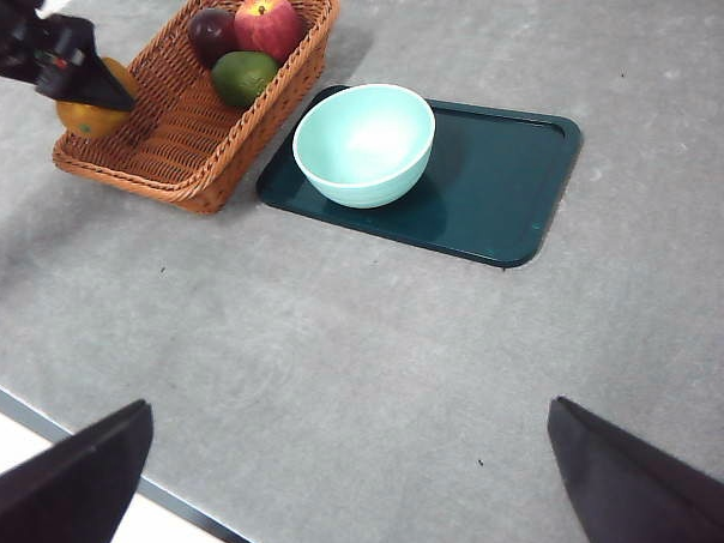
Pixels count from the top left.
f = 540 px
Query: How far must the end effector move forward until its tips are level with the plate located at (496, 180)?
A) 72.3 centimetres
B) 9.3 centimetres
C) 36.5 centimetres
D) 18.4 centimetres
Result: C)
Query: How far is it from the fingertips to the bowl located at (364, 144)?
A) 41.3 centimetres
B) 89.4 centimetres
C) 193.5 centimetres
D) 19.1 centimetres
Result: A)
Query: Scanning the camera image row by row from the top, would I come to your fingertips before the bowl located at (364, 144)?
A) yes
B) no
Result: B)
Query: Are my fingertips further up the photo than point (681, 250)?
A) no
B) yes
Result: A)
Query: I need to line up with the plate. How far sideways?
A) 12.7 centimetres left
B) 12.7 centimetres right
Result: B)
